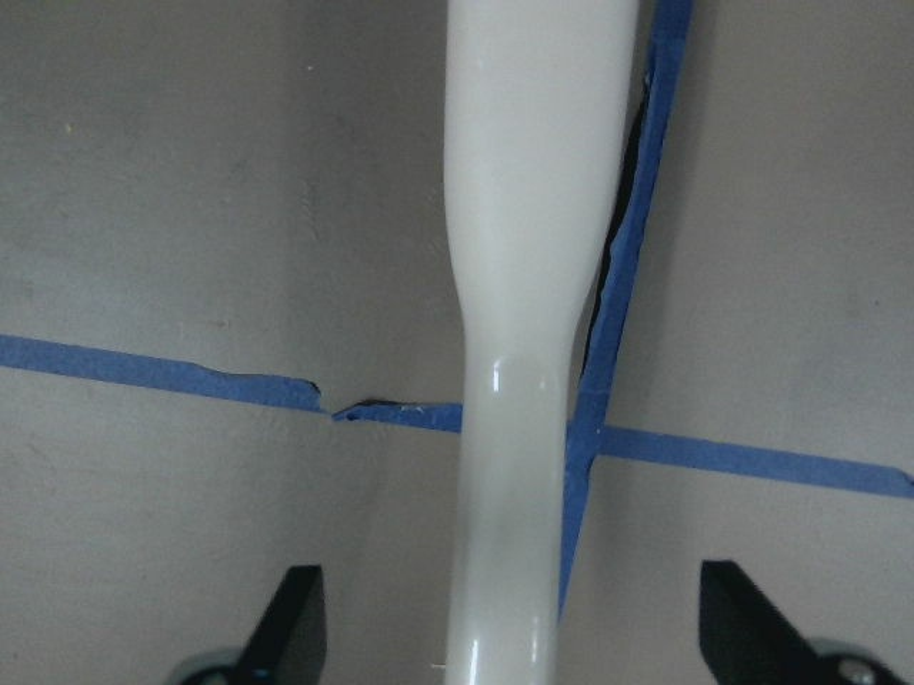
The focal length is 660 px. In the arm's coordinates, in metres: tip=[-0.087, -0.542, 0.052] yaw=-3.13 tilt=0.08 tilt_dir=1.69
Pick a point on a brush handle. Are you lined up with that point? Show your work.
Brush handle: at (537, 67)
Going straight down, the gripper lands at: (510, 586)
Offset right in the image: about 0.005 m
Offset up in the image: about 0.116 m
Image right, in the arm's axes = (cos(yaw), sin(yaw)) = (cos(-3.13), sin(-3.13)) = (-1.000, -0.012)
Image up, in the arm's axes = (-sin(yaw), cos(yaw)) = (0.012, -1.000)
Move = offset right * image right + offset up * image up = 0.005 * (-1.000, -0.012) + 0.116 * (0.012, -1.000) = (-0.004, -0.116) m
New position = tip + move = (-0.087, -0.542) + (-0.004, -0.116) = (-0.091, -0.658) m
Length of the move = sqrt((-0.004)^2 + (-0.116)^2) = 0.116 m
Lined up (within 0.02 m)? 0.116 >= 0.02, so no
